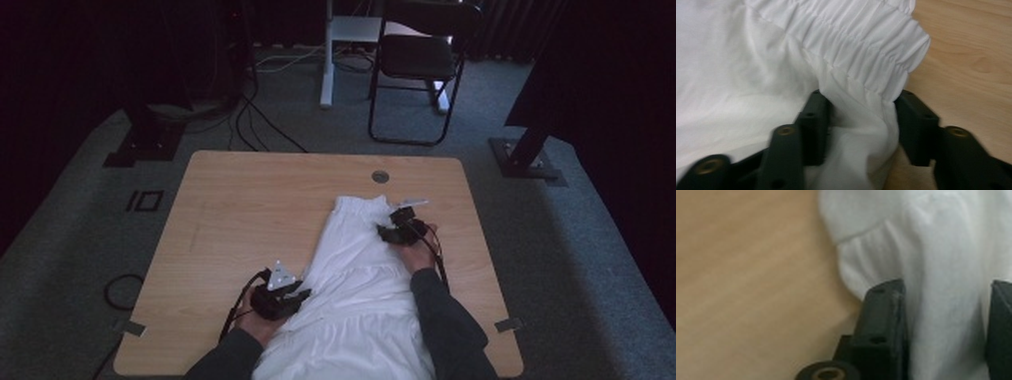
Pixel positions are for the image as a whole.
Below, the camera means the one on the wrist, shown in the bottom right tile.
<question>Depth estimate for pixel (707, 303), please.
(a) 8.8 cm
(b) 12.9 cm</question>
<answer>(b) 12.9 cm</answer>
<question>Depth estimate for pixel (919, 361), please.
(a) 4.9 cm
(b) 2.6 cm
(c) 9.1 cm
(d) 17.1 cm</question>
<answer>(c) 9.1 cm</answer>
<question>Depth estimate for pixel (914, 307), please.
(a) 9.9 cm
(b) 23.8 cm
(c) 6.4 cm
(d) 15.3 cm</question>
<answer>(a) 9.9 cm</answer>
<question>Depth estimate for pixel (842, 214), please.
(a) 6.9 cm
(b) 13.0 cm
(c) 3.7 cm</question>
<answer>(b) 13.0 cm</answer>
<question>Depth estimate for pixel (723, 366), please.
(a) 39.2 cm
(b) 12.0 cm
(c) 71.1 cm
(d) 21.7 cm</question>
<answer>(b) 12.0 cm</answer>
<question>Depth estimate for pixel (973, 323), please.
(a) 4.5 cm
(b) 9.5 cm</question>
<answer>(b) 9.5 cm</answer>
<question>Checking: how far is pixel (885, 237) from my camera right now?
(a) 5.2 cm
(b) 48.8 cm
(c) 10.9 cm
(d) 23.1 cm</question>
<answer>(c) 10.9 cm</answer>
